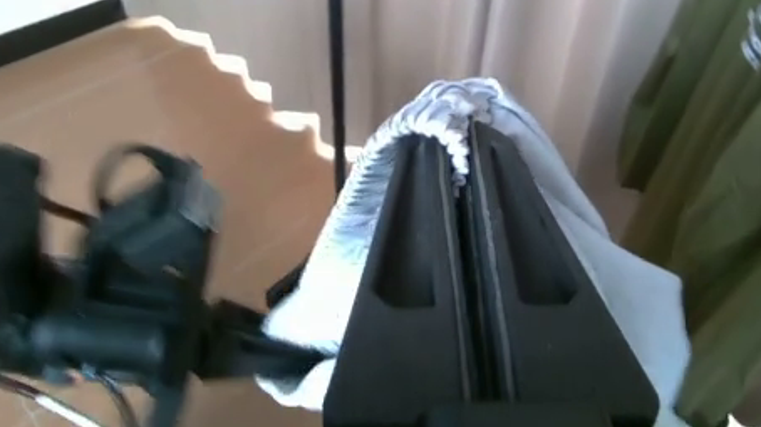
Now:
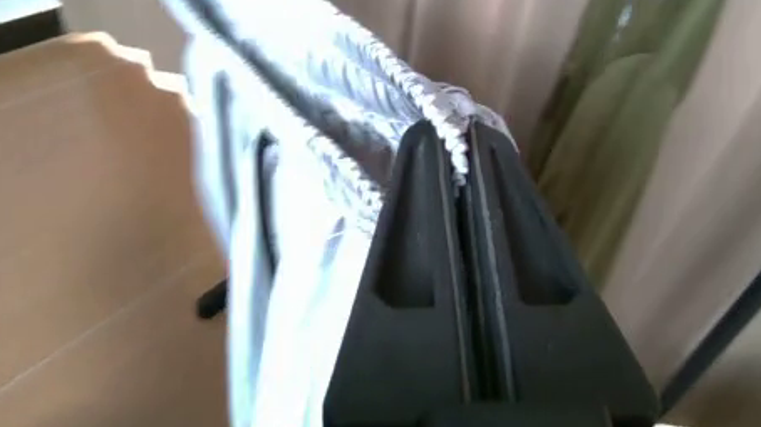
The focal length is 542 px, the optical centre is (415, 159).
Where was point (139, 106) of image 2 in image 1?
[203, 87]
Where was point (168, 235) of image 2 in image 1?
[237, 222]
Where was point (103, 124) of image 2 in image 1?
[168, 109]
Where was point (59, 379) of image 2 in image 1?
hidden
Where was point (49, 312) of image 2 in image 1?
hidden
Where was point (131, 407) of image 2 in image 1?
[209, 398]
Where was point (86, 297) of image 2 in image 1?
hidden
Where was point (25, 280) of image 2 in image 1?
hidden
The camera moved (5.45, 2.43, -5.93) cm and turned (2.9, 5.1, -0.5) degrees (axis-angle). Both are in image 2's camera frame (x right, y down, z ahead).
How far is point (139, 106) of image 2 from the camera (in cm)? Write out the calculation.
In image 1: (203, 87)
Lens distortion: small
Corrected for the turn = (203, 87) rotated by (-2.9, -5.1, 0.5) degrees = (147, 110)
Shift in x = 147 - 139 = 8 px, too small to triangulate
Depth ~ 155.5 cm
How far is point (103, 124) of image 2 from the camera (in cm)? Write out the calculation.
In image 1: (168, 109)
Lens distortion: small
Corrected for the turn = (168, 109) rotated by (-2.9, -5.1, 0.5) degrees = (108, 132)
Shift in y = 132 - 124 = 8 px, too small to triangulate
Depth ~ 148.5 cm
